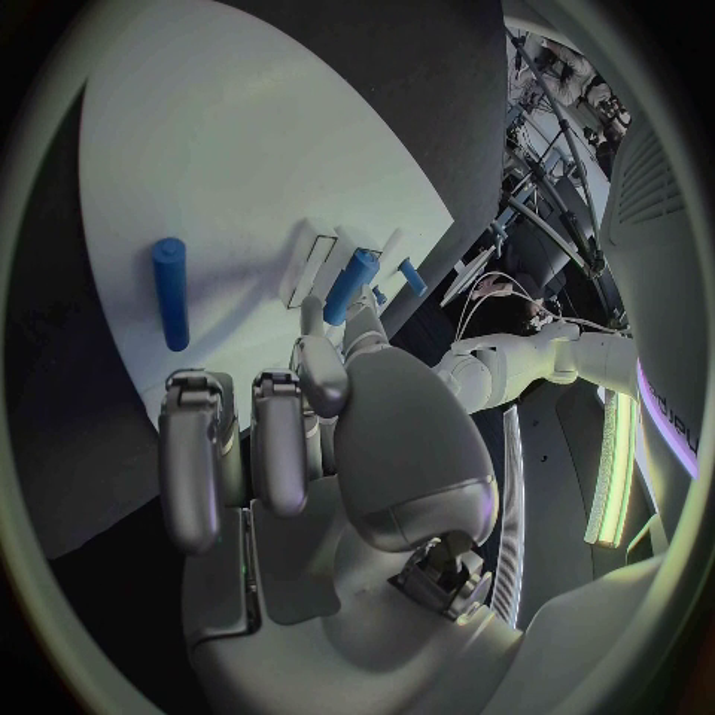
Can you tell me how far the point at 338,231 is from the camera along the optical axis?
12.9 cm

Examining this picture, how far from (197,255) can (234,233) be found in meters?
0.02

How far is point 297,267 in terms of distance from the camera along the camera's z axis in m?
0.12

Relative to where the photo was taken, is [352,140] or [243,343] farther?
[243,343]

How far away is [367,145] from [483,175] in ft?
0.85

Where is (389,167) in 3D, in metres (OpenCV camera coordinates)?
(0.027, -0.107, 0.116)

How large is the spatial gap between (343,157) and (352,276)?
0.226 feet

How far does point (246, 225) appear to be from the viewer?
0.09 metres

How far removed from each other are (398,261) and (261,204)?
0.19m

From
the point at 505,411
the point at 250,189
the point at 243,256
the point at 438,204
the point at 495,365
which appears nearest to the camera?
the point at 250,189

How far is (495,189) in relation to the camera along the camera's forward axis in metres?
0.30

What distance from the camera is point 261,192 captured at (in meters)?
0.08

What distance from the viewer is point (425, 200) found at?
0.586 ft

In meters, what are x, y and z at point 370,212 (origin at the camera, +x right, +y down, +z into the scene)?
(0.015, -0.091, 0.142)

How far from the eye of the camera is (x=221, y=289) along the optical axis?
0.10 meters

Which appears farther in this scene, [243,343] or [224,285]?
[243,343]

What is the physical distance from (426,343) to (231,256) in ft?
6.13

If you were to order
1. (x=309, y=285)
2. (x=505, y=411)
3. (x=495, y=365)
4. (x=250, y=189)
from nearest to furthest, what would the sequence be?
(x=250, y=189)
(x=309, y=285)
(x=495, y=365)
(x=505, y=411)

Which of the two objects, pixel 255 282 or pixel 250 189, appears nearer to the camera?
pixel 250 189

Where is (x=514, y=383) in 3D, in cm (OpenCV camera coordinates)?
(32.9, 4.4, 32.2)

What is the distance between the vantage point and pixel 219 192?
0.06 metres

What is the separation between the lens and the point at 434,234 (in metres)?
0.27

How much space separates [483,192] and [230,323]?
422mm
